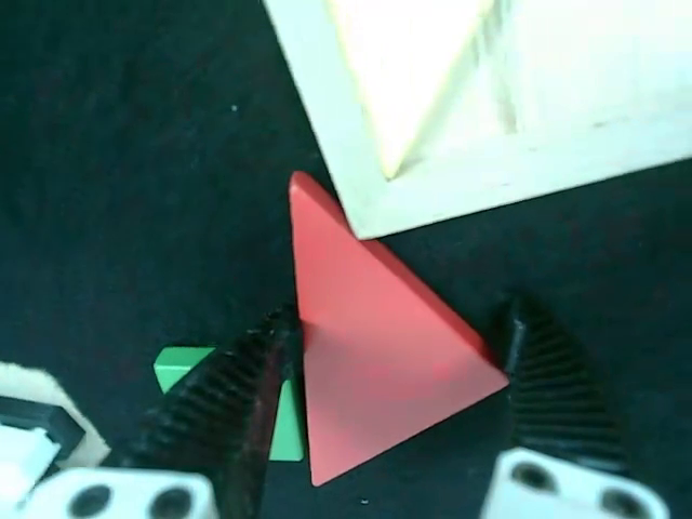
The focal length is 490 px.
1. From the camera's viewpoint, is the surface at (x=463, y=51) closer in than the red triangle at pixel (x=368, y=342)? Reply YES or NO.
YES.
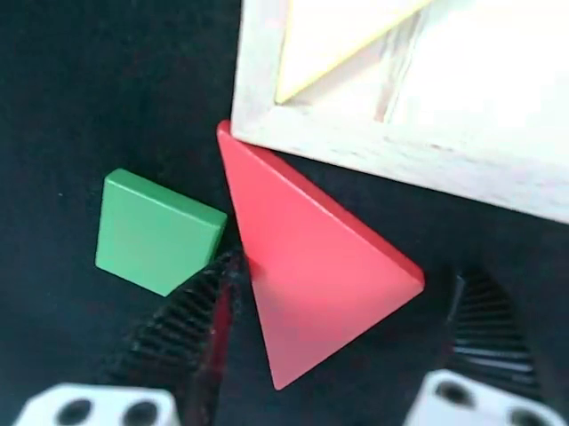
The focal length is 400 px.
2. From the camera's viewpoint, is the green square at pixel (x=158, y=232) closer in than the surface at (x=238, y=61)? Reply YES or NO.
NO.
